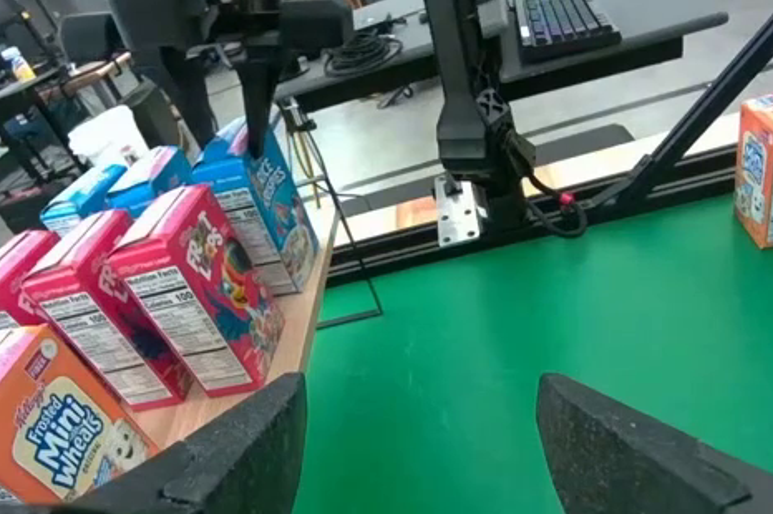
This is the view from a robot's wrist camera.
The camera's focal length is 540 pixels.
Which way must the blue box seen at 254,188 move to reach the orange box seen at 17,435, left or right?

left

For reaching the orange box seen at 17,435, does the blue box seen at 254,188 go up or down in the picture?

down

After the gripper moves 400 mm in its pointing direction, are the fingertips beyond the point level with the blue box seen at 254,188? Yes or no?

Yes

Does the orange box seen at 17,435 lie farther from the camera than the blue box seen at 254,188, or closer to it?

closer

